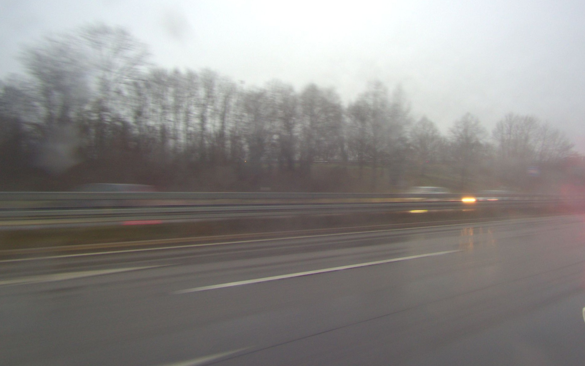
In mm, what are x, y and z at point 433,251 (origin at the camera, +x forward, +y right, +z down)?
(7040, 3215, 1508)

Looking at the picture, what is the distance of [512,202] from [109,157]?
32.6 meters

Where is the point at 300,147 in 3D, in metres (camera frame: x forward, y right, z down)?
(41.77, 1.08, -4.65)

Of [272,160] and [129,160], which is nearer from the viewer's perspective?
[129,160]

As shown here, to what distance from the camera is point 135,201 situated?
8737 millimetres

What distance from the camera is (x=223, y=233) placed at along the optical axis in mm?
8724

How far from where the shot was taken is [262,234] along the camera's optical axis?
29.9 feet

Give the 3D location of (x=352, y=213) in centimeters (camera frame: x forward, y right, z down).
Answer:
(1153, 225, 109)

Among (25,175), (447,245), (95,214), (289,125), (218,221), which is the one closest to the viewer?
(447,245)

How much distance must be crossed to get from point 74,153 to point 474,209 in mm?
32588

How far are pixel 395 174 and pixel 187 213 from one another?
32620mm

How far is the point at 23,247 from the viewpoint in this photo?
667 cm

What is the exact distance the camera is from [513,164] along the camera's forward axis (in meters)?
20.1

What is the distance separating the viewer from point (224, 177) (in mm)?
34214

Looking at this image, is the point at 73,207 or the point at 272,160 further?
the point at 272,160

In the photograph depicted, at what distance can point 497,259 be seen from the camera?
6.42 m

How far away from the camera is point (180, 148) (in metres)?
40.1

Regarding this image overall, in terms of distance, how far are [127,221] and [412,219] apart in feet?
34.2

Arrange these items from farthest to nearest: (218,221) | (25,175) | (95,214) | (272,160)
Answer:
(272,160) > (25,175) > (218,221) > (95,214)

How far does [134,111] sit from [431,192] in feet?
158

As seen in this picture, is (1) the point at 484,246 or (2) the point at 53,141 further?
(2) the point at 53,141

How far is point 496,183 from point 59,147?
35050 millimetres

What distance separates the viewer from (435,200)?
47.8 feet
